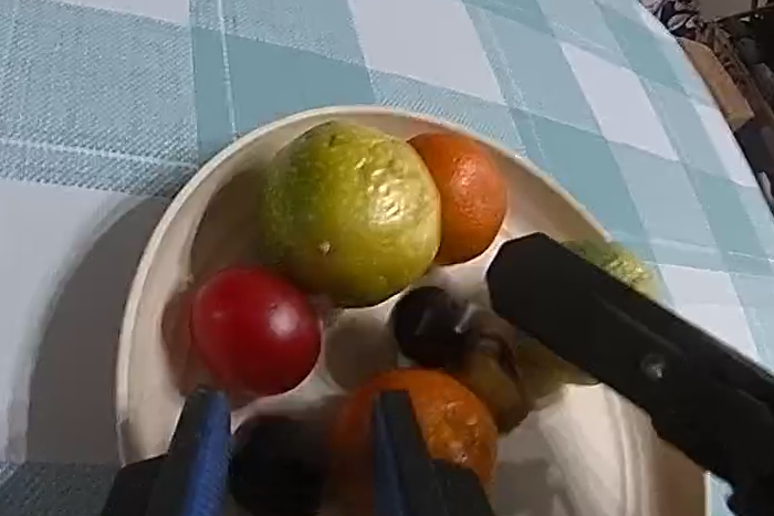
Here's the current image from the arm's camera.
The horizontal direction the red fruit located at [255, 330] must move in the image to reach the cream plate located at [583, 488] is right.
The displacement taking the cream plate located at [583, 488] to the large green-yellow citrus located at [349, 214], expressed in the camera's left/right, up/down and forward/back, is 8.2 centimeters to the left, 8.8 centimeters up and 4.7 centimeters back.
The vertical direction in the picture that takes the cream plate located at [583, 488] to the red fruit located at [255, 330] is up.
